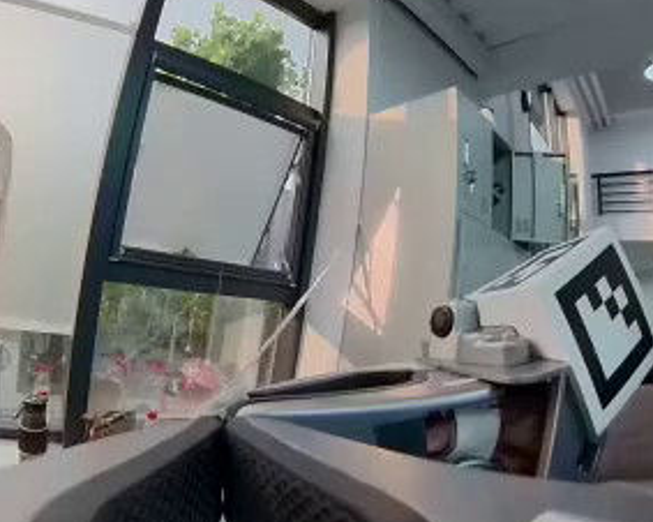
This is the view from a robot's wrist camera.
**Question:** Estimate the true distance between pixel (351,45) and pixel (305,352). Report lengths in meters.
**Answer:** ~1.515 m

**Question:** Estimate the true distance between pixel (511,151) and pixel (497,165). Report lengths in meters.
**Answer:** ~0.176 m

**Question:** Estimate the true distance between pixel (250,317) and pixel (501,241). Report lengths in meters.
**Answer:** ~1.180 m

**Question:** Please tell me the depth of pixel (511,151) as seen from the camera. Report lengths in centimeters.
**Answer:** ~164.4 cm

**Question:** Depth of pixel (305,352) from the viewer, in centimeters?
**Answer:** ~156.0 cm

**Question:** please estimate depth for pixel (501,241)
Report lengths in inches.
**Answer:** ~58.6 in

